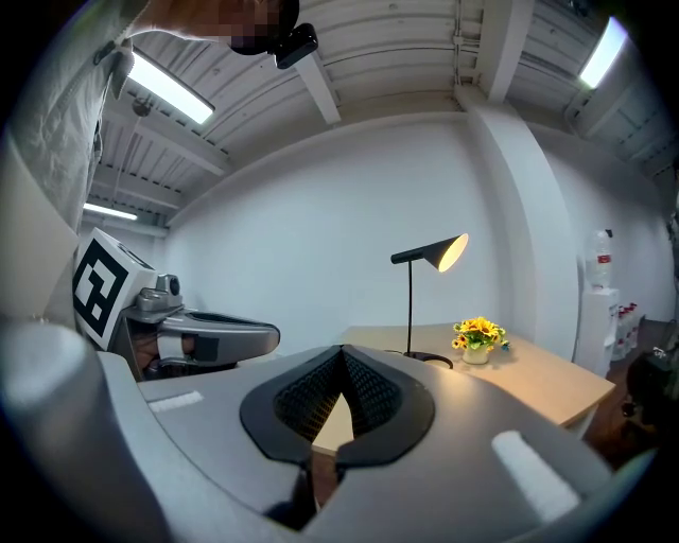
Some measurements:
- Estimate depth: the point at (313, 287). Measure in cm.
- Roughly 132.5 centimeters from the viewpoint.
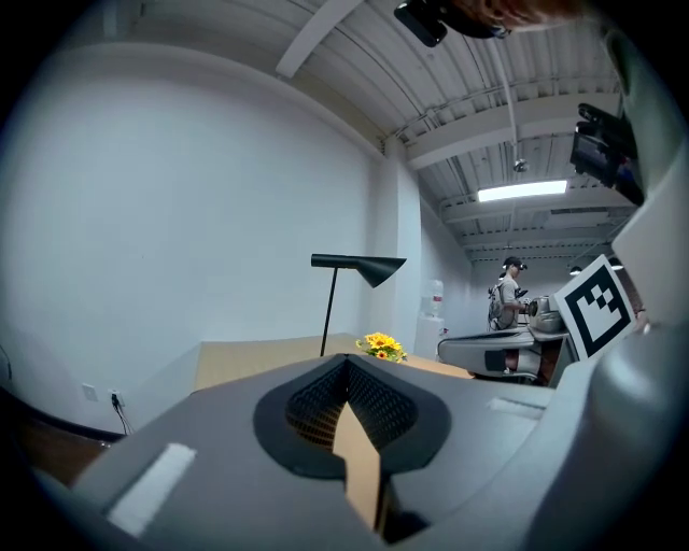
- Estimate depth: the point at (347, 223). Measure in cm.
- Roughly 131.0 centimeters from the viewpoint.
